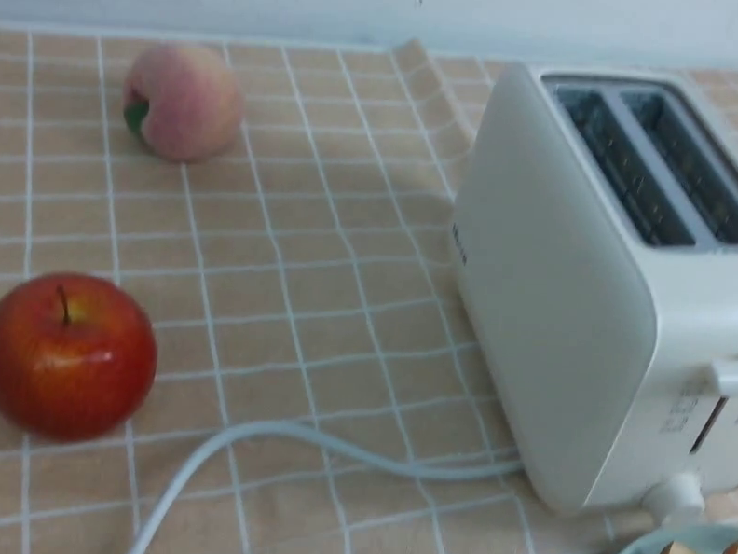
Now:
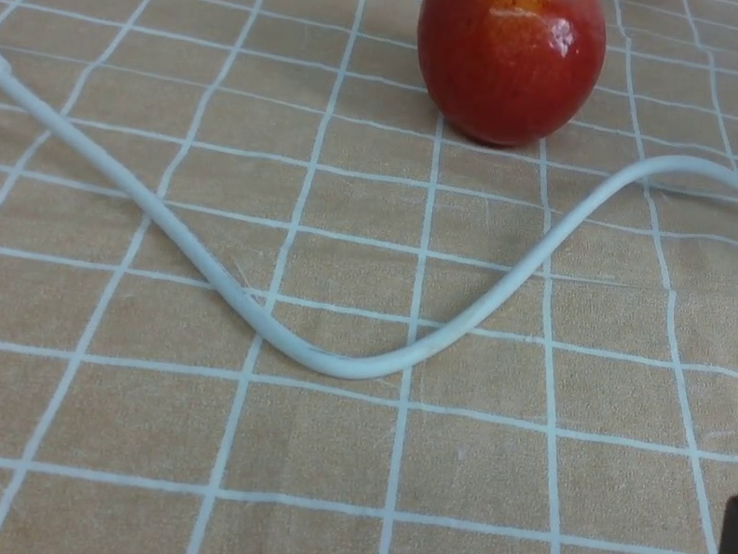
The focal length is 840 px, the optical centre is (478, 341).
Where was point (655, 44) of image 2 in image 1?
[228, 250]
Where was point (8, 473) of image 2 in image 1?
out of view
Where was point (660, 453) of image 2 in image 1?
out of view
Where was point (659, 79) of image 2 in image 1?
[233, 296]
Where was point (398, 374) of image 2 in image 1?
out of view
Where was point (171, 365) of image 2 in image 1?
out of view
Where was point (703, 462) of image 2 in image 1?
out of view
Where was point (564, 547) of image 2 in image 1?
out of view
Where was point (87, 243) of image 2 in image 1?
out of view
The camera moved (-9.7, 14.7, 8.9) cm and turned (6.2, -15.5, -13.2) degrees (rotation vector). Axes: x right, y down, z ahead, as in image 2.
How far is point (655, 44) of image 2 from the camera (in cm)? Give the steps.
Same point in image 1: (228, 250)
Lens distortion: small
With the camera's turn undone = (228, 250) rotated by (-6.2, 15.5, 13.2) degrees = (477, 316)
Disparity in y = 316 − 44 = 272 px
Pixels from centre = 316 − 341 = -25 px
Depth = (focal length × move down − pixels from centre × move ahead) ÷ disparity = (840 × 14.7 − (-25) × 8.9) ÷ 272 = (12348 − (-222.5)) ÷ 272 = 12570.5 ÷ 272 = 46.2 cm
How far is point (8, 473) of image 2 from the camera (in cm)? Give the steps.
Same point in image 1: out of view, so can't triangulate
Depth ≈ 20.7 cm
